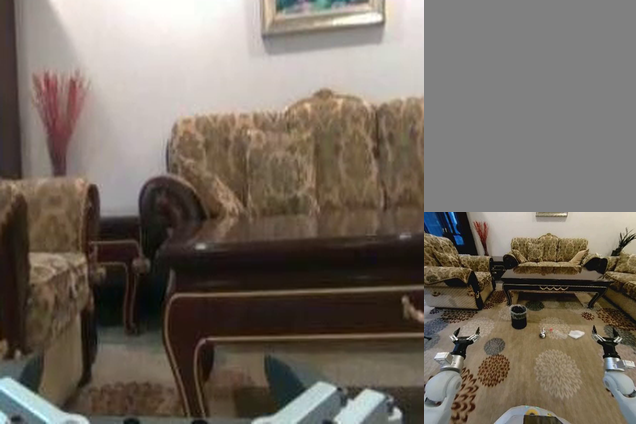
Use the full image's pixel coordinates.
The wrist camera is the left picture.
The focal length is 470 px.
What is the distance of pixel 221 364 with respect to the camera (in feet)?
6.869

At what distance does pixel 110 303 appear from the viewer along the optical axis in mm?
2505

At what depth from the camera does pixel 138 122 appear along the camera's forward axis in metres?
3.278

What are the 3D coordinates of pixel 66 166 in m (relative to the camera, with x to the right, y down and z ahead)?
(-1.030, -0.247, 3.153)

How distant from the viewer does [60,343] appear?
5.123 feet

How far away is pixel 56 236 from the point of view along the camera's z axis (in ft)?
5.956

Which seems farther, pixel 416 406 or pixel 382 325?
pixel 416 406

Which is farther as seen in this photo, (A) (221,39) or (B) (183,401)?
(A) (221,39)

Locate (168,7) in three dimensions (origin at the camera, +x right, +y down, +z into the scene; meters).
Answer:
(-0.312, -1.084, 3.258)

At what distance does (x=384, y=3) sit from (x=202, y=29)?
1.193m

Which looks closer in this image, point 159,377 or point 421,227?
point 421,227

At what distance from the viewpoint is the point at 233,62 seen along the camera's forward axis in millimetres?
3275

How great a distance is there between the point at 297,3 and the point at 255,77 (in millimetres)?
462

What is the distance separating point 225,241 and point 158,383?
833 millimetres

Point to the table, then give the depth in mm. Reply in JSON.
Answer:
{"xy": [382, 273], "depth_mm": 1266}

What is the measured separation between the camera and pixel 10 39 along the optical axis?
3163 mm

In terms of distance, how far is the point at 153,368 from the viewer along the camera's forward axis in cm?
206.5

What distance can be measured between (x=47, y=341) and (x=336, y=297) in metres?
0.823
